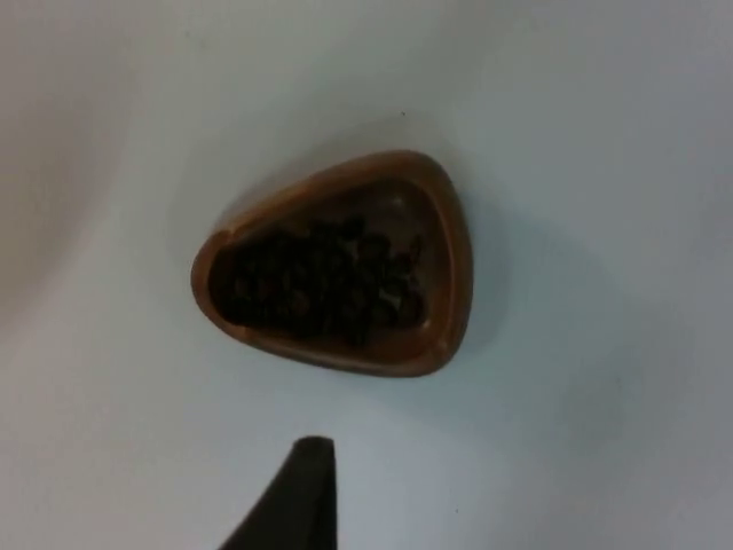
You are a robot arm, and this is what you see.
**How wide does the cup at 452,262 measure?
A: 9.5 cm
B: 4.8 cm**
A: 9.5 cm

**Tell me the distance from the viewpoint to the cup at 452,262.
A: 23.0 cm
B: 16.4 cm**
A: 23.0 cm

